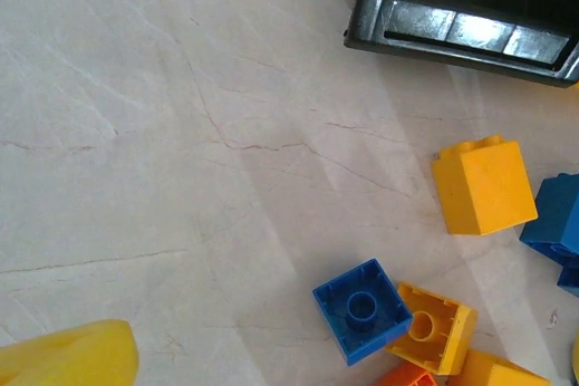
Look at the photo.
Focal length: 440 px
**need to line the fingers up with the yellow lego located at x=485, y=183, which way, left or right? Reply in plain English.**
Right!

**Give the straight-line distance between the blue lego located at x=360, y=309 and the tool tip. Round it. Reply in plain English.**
About 10 centimetres.

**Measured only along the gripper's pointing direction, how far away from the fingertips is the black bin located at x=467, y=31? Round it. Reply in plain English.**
Something like 14 centimetres.

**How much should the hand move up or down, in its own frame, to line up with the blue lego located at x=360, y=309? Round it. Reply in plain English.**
Go 6 centimetres down.

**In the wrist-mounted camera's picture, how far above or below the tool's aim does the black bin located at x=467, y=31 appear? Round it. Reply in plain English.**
4 centimetres up.

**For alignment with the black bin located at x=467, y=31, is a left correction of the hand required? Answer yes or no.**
no

